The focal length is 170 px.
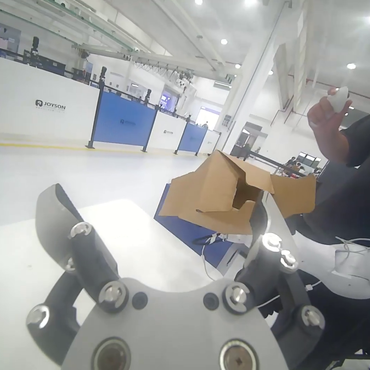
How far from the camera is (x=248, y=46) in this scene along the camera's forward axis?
18.331 feet

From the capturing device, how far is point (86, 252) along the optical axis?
72 mm

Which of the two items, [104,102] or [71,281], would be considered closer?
[71,281]

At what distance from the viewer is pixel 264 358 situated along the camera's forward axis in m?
0.047

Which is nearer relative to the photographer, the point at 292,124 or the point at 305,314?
the point at 305,314

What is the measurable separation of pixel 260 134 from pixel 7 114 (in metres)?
8.132

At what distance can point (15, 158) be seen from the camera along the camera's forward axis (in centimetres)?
194.4

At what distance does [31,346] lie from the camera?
265mm

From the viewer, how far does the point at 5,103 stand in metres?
1.972

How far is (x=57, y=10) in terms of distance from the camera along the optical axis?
4.047 metres

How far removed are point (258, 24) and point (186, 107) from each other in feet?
11.428

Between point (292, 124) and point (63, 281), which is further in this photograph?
point (292, 124)

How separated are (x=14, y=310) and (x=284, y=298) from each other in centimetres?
50.8

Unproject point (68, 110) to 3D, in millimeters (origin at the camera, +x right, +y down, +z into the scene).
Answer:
(-1920, -1233, 2604)

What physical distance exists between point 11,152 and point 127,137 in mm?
2083

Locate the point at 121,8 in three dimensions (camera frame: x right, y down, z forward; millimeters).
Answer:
(-1925, -5435, 4647)

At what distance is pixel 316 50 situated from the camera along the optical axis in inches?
212.81
